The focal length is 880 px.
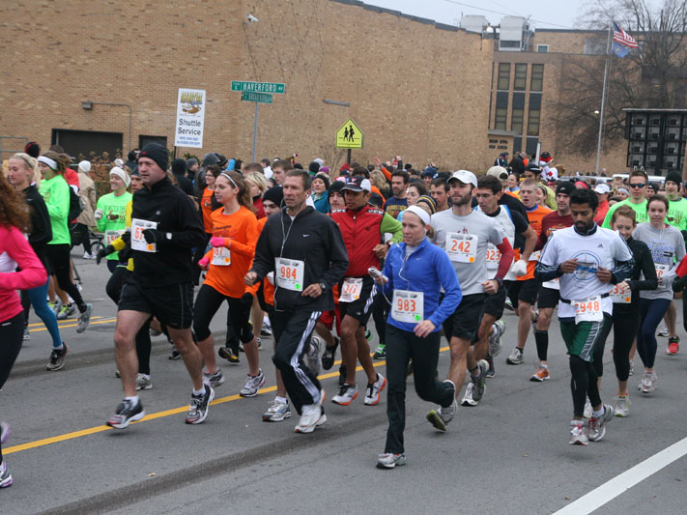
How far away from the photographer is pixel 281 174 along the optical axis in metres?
12.8

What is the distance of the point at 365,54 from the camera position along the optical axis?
4939cm

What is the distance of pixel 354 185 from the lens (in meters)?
7.96

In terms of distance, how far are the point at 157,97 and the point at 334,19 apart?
16.8 m

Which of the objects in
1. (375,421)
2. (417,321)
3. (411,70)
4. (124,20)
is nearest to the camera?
(417,321)

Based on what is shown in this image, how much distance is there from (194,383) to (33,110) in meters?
28.9

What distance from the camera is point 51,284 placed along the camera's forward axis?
11.4m

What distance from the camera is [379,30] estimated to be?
5042 centimetres

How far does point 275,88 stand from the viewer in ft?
58.6

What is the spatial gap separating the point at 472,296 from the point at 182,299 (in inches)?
94.9

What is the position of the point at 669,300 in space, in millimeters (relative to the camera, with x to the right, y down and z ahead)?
(3320, 434, 8951)

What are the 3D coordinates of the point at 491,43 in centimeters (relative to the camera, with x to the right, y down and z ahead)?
(1010, -1459, 6013)

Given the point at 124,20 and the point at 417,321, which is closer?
the point at 417,321

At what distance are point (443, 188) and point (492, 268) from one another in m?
1.35

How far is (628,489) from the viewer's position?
19.1 feet

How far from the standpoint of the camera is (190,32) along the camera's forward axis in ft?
108

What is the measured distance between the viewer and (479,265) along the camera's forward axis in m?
7.55

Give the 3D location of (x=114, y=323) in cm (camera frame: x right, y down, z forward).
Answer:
(-298, 86, 1152)

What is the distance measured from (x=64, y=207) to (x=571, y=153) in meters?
59.9

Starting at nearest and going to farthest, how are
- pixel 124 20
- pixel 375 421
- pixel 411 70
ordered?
1. pixel 375 421
2. pixel 124 20
3. pixel 411 70

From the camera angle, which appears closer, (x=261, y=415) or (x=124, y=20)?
(x=261, y=415)

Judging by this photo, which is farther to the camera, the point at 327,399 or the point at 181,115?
the point at 181,115

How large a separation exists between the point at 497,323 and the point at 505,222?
1.25 m
